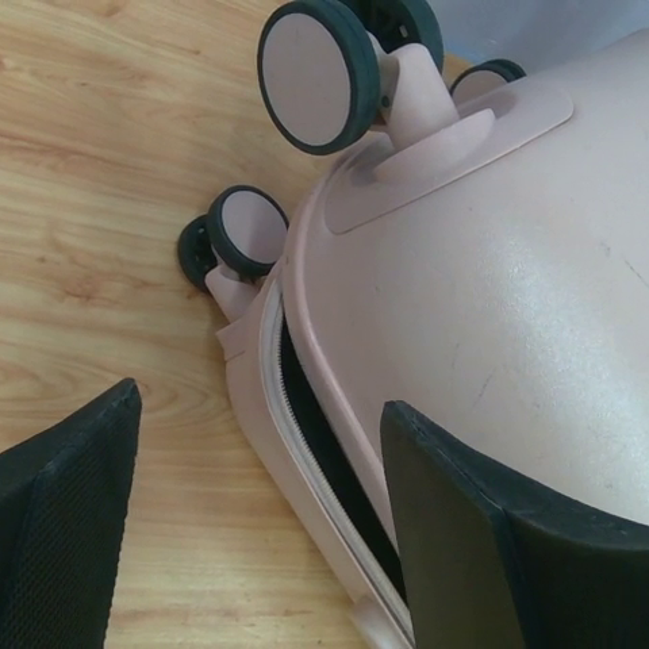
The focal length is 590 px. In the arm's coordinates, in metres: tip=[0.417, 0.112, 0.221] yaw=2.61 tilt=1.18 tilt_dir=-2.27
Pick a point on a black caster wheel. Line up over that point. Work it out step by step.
Black caster wheel: at (318, 73)
Spot straight below the gripper: (128, 450)
Error right in the picture: about 0.024 m
Error up in the picture: about 0.120 m
Picture right, in the arm's axes = (cos(yaw), sin(yaw)) = (cos(2.61), sin(2.61)) = (-0.862, 0.507)
Picture up, in the arm's axes = (-sin(yaw), cos(yaw)) = (-0.507, -0.862)
Move = error right * picture right + error up * picture up = 0.024 * (-0.862, 0.507) + 0.120 * (-0.507, -0.862) = (-0.082, -0.091) m
Goal = tip + move = (0.417, 0.112) + (-0.082, -0.091) = (0.335, 0.021) m
Distance to move = sqrt((-0.082)^2 + (-0.091)^2) = 0.122 m
Already lined up (within 0.02 m)? 0.122 >= 0.02, so no
